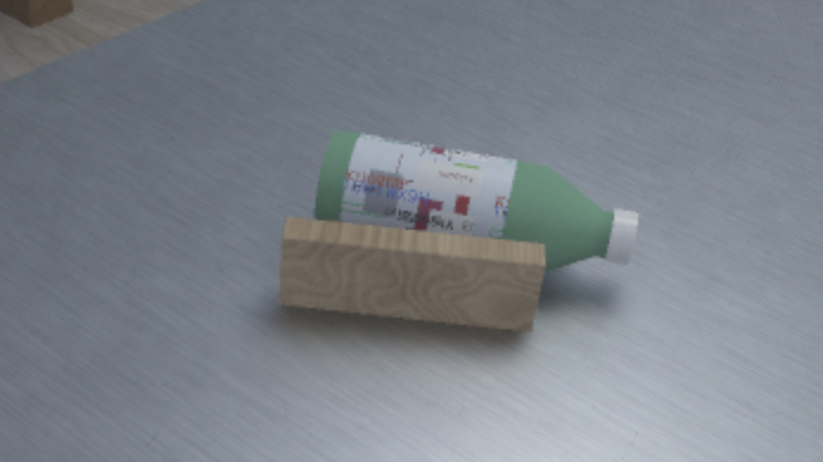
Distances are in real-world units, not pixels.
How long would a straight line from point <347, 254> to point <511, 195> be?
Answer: 96 mm
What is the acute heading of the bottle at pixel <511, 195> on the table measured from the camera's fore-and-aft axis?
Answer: 83°
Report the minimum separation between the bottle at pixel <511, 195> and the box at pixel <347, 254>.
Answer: 8 mm
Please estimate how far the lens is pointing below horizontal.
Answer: 35°
